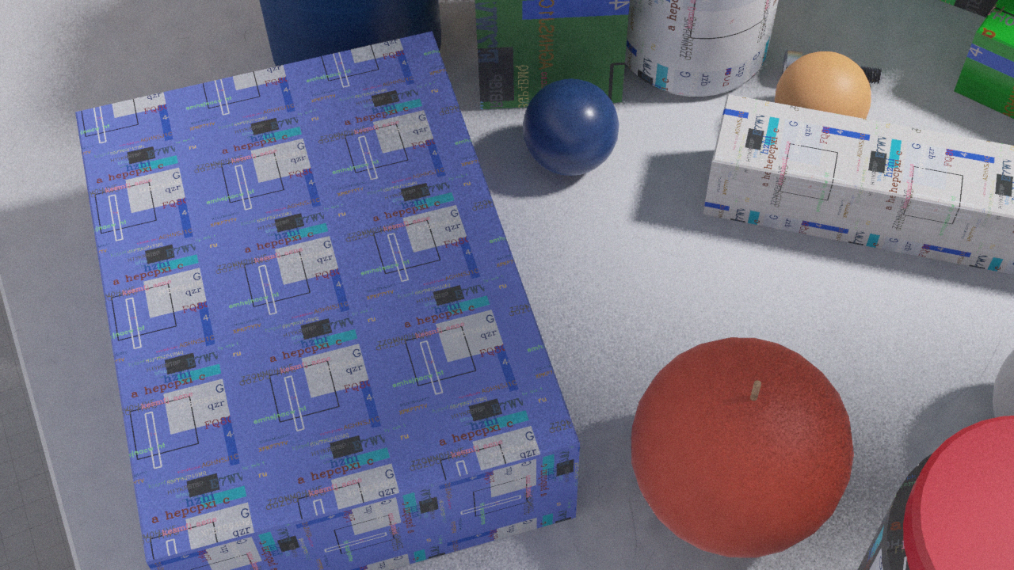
Operator: If I'm looking through this camera, how far away is the box seen at x=320, y=321?
Robot: 0.518 m
Operator: Depth to the ball seen at x=825, y=85, please.
Robot: 0.610 m
Operator: What is the direct line distance between the ball seen at x=825, y=85 and the box seen at x=320, y=321?
Robot: 0.251 m
Operator: How far is the point at x=782, y=375 from where the picture was taken?
Robot: 0.493 m
Operator: Measure the point at x=916, y=248 to the point at x=782, y=375, straight line.
Robot: 0.145 m
Operator: I'd like to know which is nearer the camera: the point at x=413, y=106 or the point at x=821, y=490.
Robot: the point at x=821, y=490
